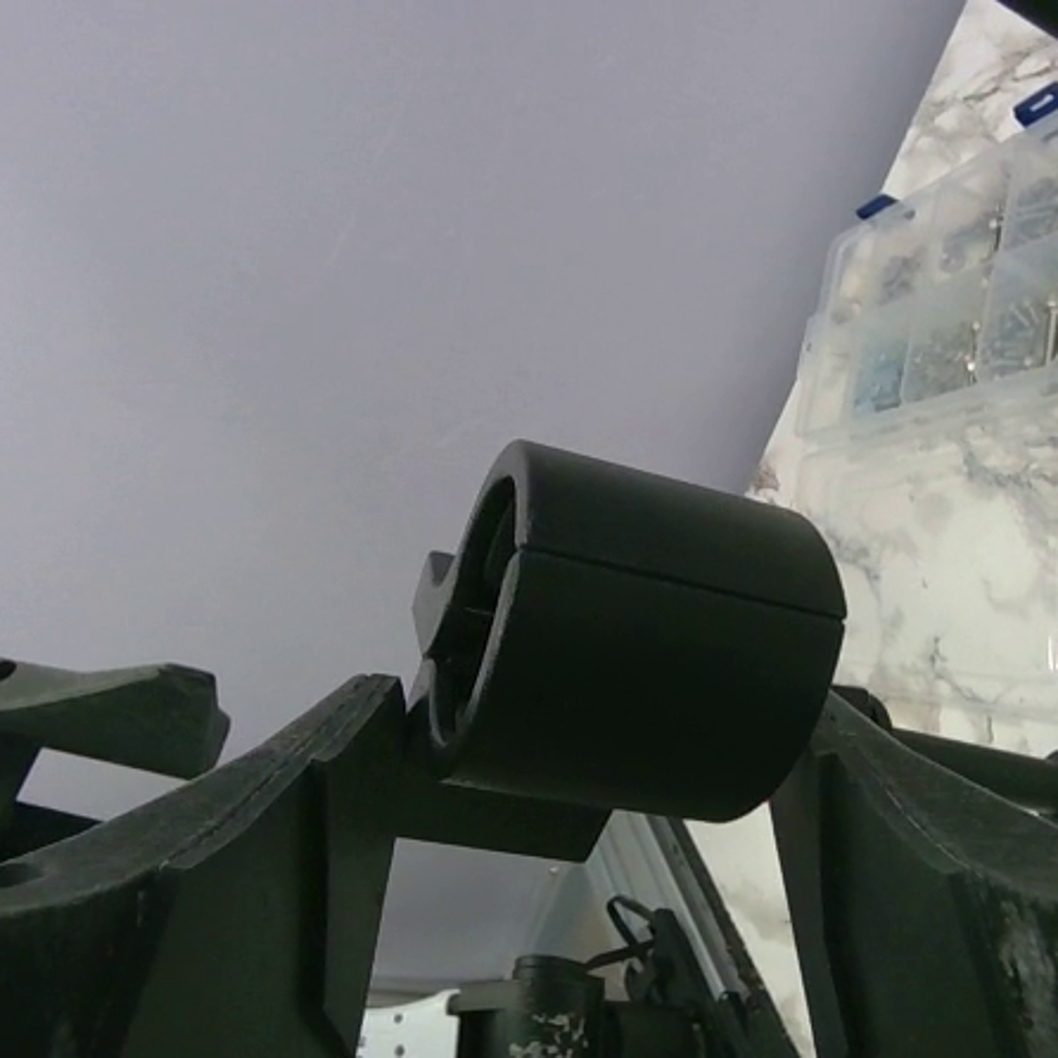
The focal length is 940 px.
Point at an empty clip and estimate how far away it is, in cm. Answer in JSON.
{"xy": [646, 627], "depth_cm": 10.6}
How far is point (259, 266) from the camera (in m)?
0.577
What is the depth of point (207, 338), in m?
0.585
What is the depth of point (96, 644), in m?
0.641
